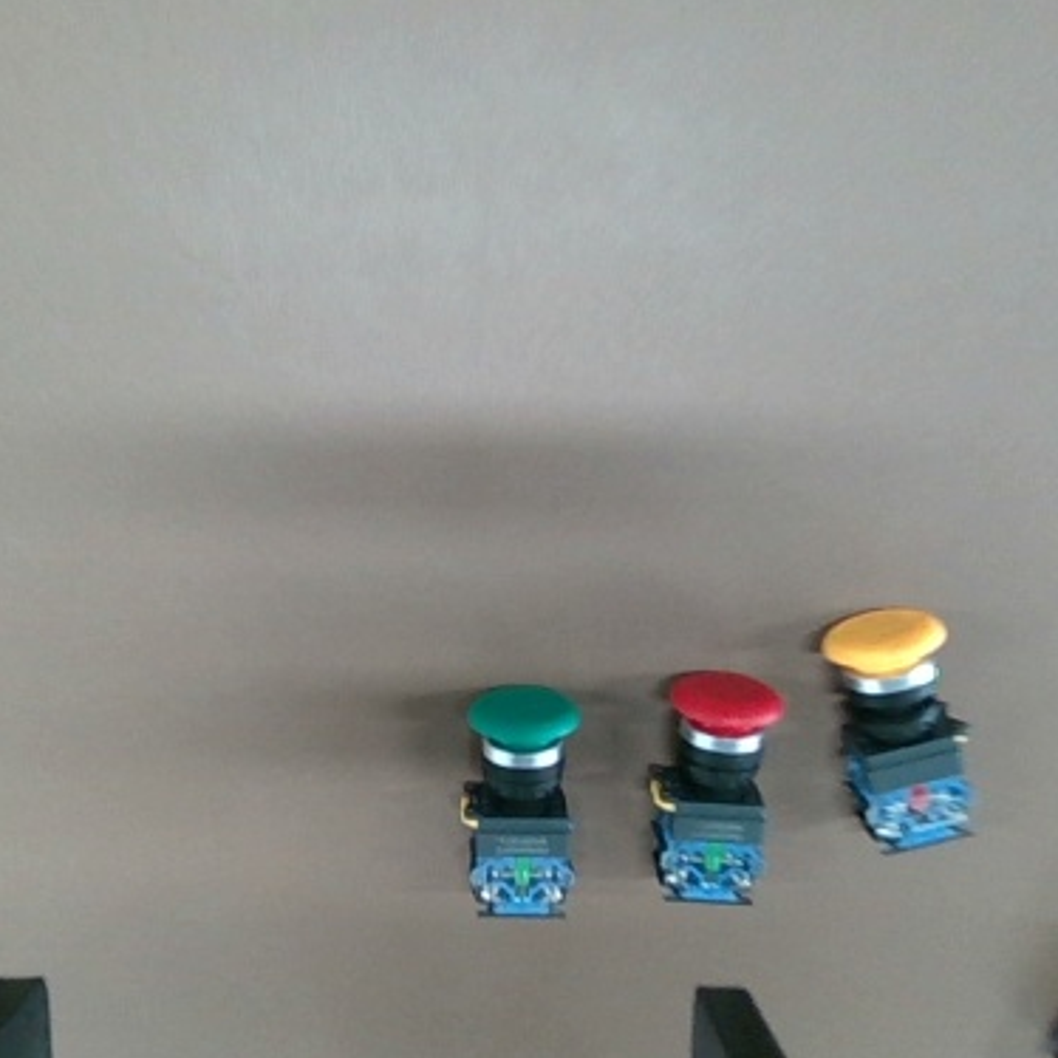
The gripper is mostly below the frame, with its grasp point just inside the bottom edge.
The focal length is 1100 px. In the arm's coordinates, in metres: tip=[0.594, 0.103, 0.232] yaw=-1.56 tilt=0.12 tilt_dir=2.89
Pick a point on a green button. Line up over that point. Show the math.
Green button: pixel (519, 717)
Going straight down, the gripper lands at: (437, 630)
Gap right in the image ≈ 0.029 m
Gap up in the image ≈ -0.025 m
Image right, in the arm's axes = (cos(yaw), sin(yaw)) = (cos(-1.56), sin(-1.56)) = (0.011, -1.000)
Image up, in the arm's axes = (-sin(yaw), cos(yaw)) = (1.000, 0.011)
Move = gap right · image right + gap up · image up = 0.029 · (0.011, -1.000) + (-0.025) · (1.000, 0.011) = (-0.025, -0.029) m
Goal = tip + move = (0.594, 0.103) + (-0.025, -0.029) = (0.569, 0.074) m
Distance to move = √((-0.025)² + (-0.029)²) = 0.038 m
Lined up to begin with (within 0.02 m)? 0.038 ≥ 0.02, so no
